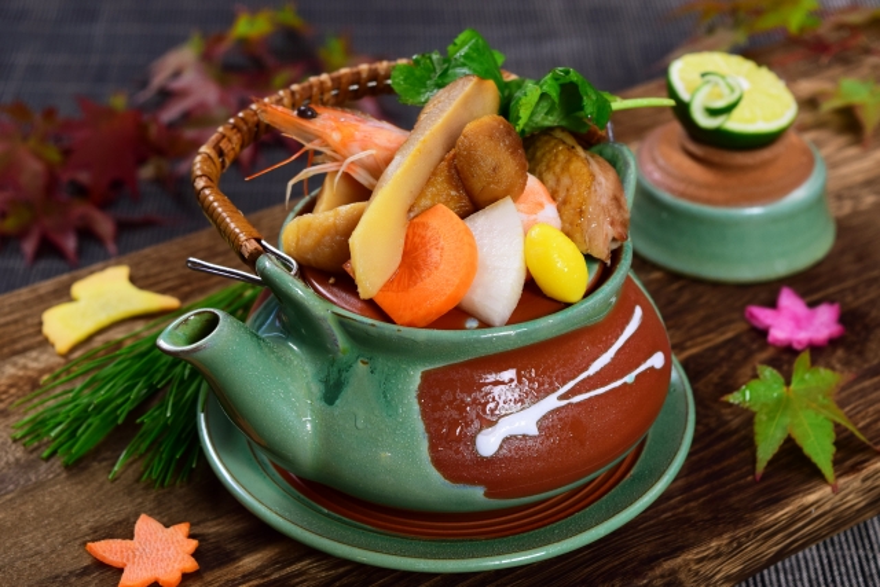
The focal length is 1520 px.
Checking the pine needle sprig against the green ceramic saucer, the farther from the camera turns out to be the pine needle sprig.
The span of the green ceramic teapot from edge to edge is 13.0 centimeters.
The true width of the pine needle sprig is 4.7 centimeters.
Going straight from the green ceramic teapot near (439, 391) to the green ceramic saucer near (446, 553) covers 4.3 centimeters.
